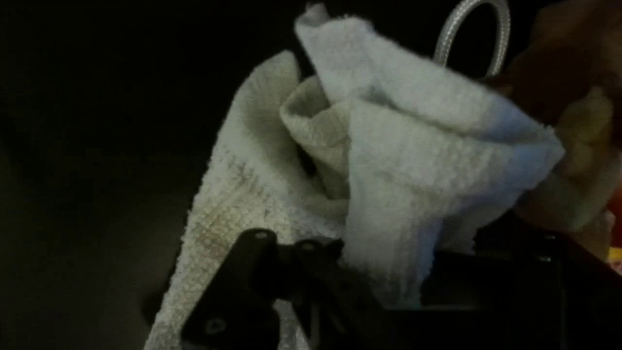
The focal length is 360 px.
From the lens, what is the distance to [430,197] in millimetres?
113

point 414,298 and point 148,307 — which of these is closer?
point 414,298

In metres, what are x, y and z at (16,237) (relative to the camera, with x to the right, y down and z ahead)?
(-0.137, 0.028, 0.164)

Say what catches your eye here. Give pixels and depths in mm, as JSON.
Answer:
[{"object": "white towel", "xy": [403, 166], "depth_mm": 113}]

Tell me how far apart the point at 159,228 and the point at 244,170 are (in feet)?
0.217

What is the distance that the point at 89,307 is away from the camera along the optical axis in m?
0.187

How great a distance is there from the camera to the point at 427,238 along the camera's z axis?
11.6 cm

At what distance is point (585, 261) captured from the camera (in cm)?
11.5

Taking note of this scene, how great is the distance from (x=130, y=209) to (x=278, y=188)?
81 mm

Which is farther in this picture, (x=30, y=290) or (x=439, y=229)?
(x=30, y=290)

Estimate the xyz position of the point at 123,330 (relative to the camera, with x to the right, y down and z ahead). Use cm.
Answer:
(-10.5, 8.5, 19.7)

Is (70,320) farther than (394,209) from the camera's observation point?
Yes

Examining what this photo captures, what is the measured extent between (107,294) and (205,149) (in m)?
0.094

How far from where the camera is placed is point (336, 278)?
0.100 metres

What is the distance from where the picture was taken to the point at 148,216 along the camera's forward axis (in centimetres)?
17.6

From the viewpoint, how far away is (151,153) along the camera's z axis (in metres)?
0.165

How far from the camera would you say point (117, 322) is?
0.639ft

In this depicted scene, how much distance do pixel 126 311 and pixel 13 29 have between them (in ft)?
0.465
